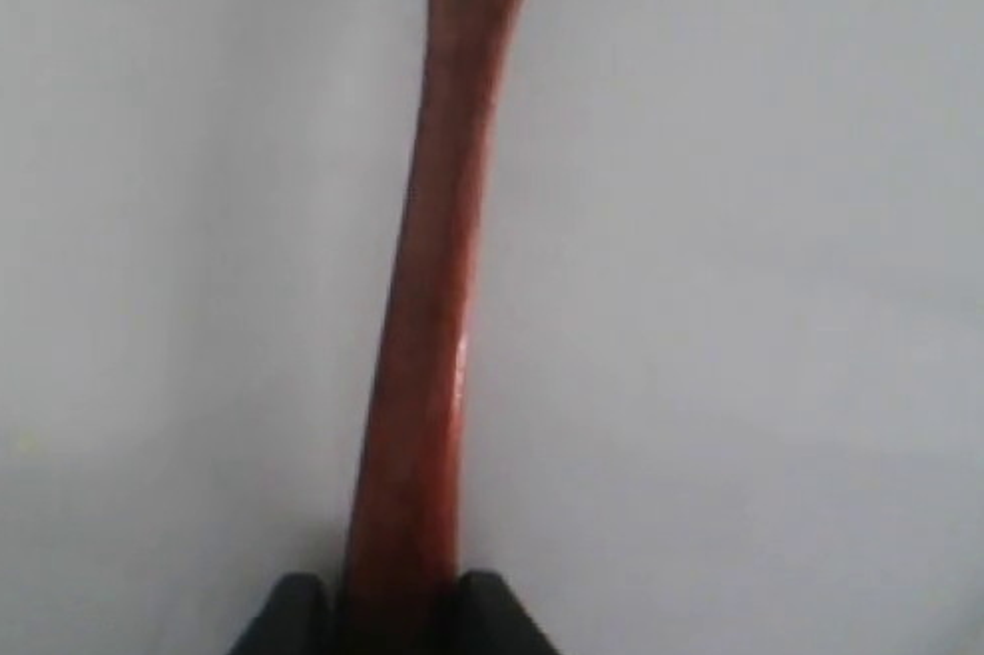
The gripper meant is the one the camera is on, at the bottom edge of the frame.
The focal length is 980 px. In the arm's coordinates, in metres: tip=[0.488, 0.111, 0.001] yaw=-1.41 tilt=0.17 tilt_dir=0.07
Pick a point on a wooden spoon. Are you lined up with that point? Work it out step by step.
Wooden spoon: pixel (433, 305)
Where the gripper would land: (394, 644)
Offset right in the picture ≈ 0.003 m
Offset up in the picture ≈ 0.043 m
Picture right, in the arm's axes = (cos(yaw), sin(yaw)) = (cos(-1.41), sin(-1.41)) = (0.160, -0.987)
Picture up, in the arm's axes = (-sin(yaw), cos(yaw)) = (0.987, 0.160)
Move = offset right × picture right + offset up × picture up = 0.003 × (0.160, -0.987) + 0.043 × (0.987, 0.160) = (0.043, 0.004) m
Target = tip + move = (0.488, 0.111) + (0.043, 0.004) = (0.531, 0.115) m
Length of the move = √(0.043² + 0.004²) = 0.043 m
Lined up (within 0.02 m)? 0.043 ≥ 0.02, so no
